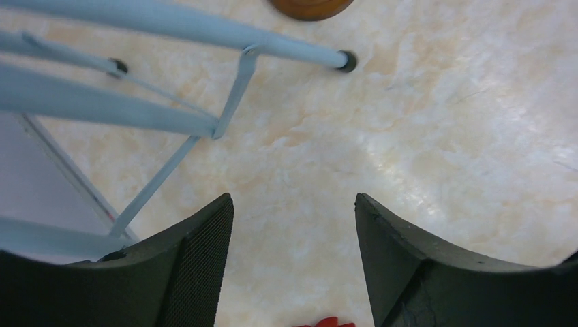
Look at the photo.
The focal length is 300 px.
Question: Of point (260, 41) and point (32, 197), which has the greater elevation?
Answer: point (260, 41)

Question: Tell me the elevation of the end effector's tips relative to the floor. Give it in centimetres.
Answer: ~15.1cm

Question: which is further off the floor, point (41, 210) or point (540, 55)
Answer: point (41, 210)

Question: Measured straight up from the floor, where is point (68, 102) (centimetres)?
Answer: ~19.0cm

